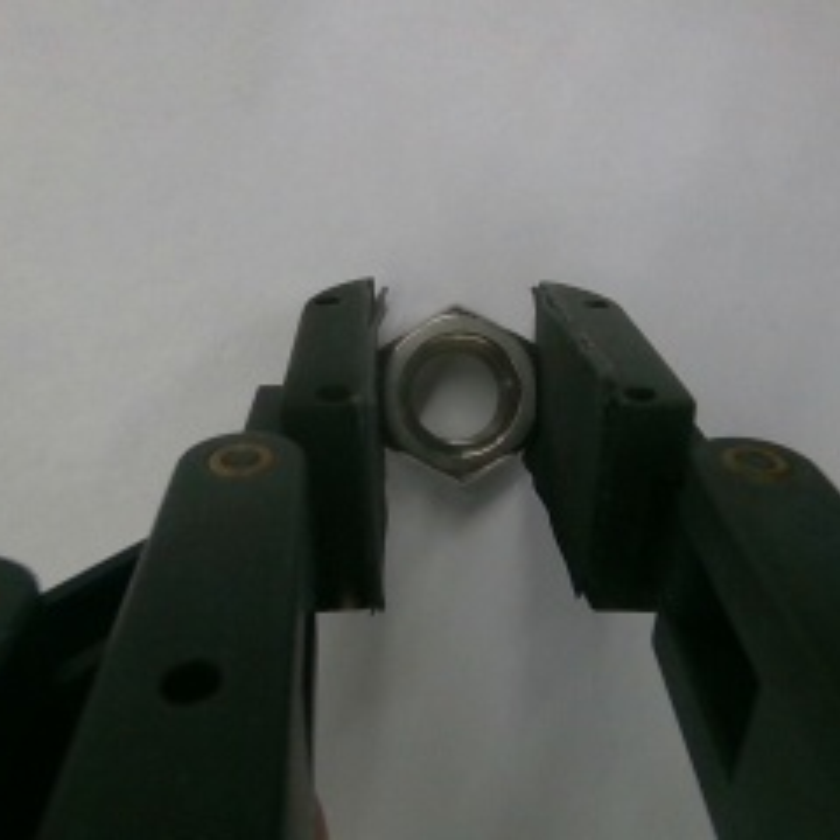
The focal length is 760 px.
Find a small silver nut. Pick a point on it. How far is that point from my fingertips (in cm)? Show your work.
Where the fingertips would meet: pixel (446, 387), depth ~ 10.8 cm
Small silver nut: pixel (456, 334), depth ~ 9.5 cm
Forward = object depth - fingertip depth = 9.5 - 10.8 = -1.3 cm
Right of the fingertips ~ 0.1 cm
Down from the fingertips ~ -0.6 cm
Total distance = sqrt(forward**2 + right**2 + down**2) = sqrt((-1.3)**2 + 0.1**2 + (-0.6)**2) = 1.4 cm
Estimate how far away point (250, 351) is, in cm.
11.1
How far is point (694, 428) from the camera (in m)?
0.082
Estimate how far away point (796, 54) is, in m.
0.113
